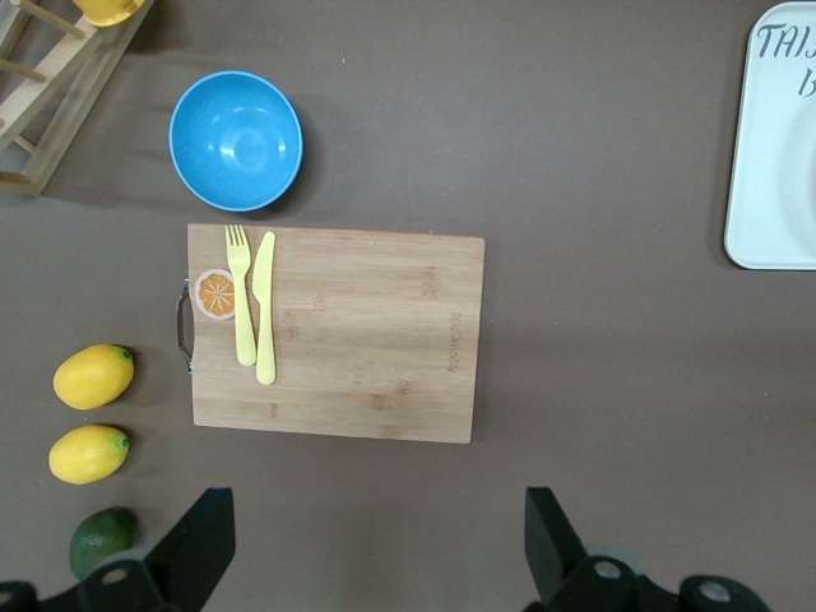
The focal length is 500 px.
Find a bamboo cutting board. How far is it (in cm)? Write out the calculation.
Position in the image: (370, 334)
Endpoints: (194, 323), (479, 341)
Size in the image = sqrt((479 - 194)**2 + (341 - 323)**2) = 286 px
True size ~ 31.9 cm
Depth = focal length * true size / size in the image = 500 * 31.9 / 286 = 55.8 cm
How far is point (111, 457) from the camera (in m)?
0.55
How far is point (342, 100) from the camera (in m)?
0.52
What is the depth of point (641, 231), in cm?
53.4
